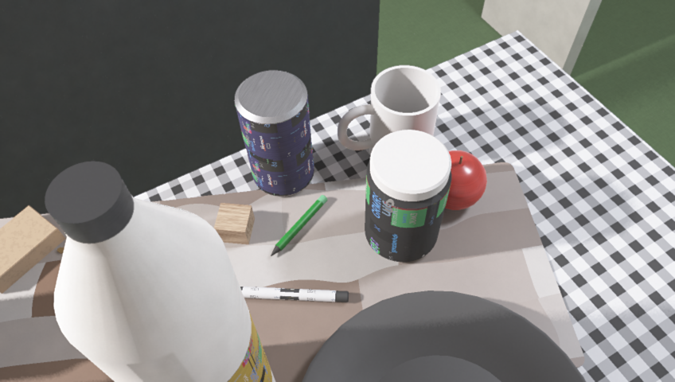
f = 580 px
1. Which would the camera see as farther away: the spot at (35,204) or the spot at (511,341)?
It's the spot at (35,204).
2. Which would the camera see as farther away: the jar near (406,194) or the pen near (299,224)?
It's the pen.
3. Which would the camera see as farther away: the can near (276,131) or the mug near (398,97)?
It's the mug.
